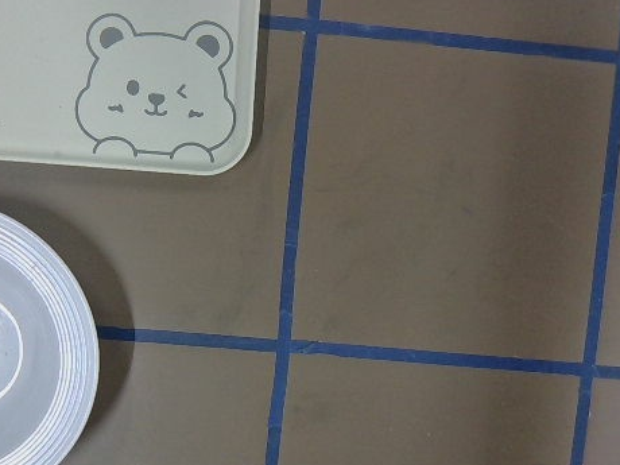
What depth does the camera see the spot at pixel x=50, y=100 at? No need to be exact.

About 454 mm from the camera.

What's the range from the camera to the spot at pixel x=192, y=216? No need to be exact.

The spot at pixel x=192, y=216 sits about 466 mm away.

I'd like the distance from the camera to the spot at pixel x=178, y=208. No need to be exact.

I'd say 465 mm.

How far off is the spot at pixel x=130, y=69 from whoever took this picture? No need to be exact.

I'd estimate 458 mm.

distance camera the spot at pixel x=410, y=433
No need to be exact.

The spot at pixel x=410, y=433 sits about 484 mm away.

The spot at pixel x=511, y=434 is how far from the camera? No need to be exact.

Its depth is about 490 mm.

